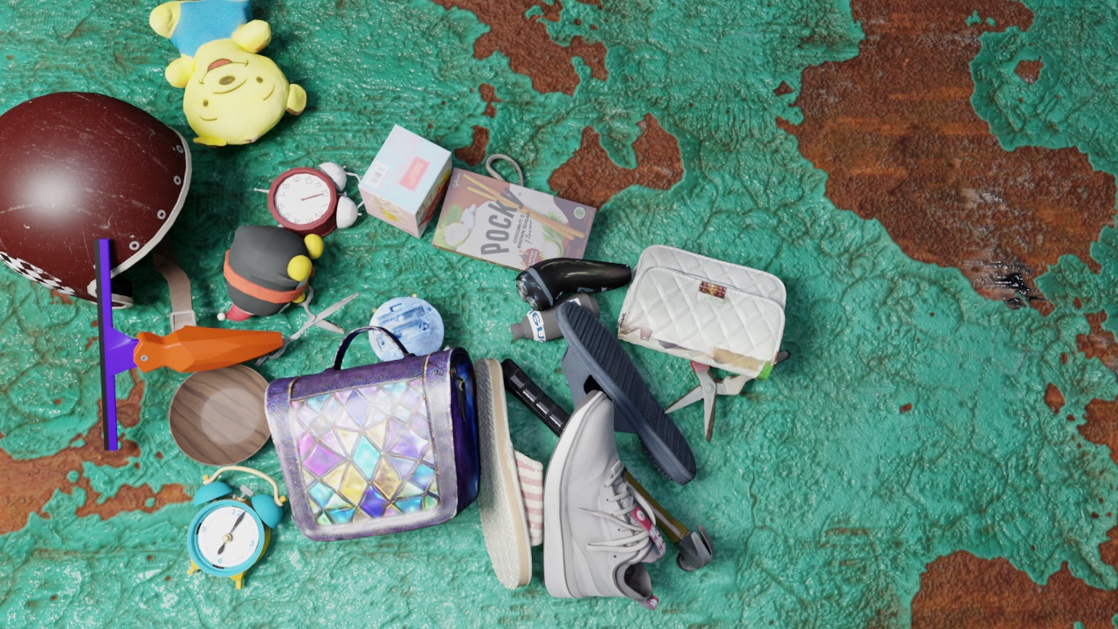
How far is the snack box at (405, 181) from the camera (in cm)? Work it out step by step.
Edge pixels: (427, 139), (385, 221)
Actual span parallel to the image plane ≈ 11.4 cm
Span in pixels = √((427 - 385)² + (221 - 139)²) = 92 px
Focal length ≈ 800 px
Depth = focal length × actual span / span in pixels = 800 × 11.4 / 92 = 99.1 cm
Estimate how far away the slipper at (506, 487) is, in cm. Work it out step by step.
Edge pixels: (478, 359), (516, 588)
Actual span parallel to the image plane ≈ 26.7 cm
Span in pixels = √((516 - 478)² + (588 - 359)²) = 232 px
Depth = focal length × actual span / span in pixels = 800 × 26.7 / 232 = 92.1 cm
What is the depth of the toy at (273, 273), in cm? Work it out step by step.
Edge pixels: (224, 255), (321, 255)
Actual span parallel to the image plane ≈ 11.5 cm
Span in pixels = 321 - 224 = 97 px
Depth = focal length × actual span / span in pixels = 800 × 11.5 / 97 = 94.8 cm
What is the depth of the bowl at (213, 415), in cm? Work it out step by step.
Edge pixels: (219, 368), (219, 466)
Actual span parallel to the image plane ≈ 11.4 cm
Span in pixels = 466 - 368 = 98 px
Depth = focal length × actual span / span in pixels = 800 × 11.4 / 98 = 93.1 cm
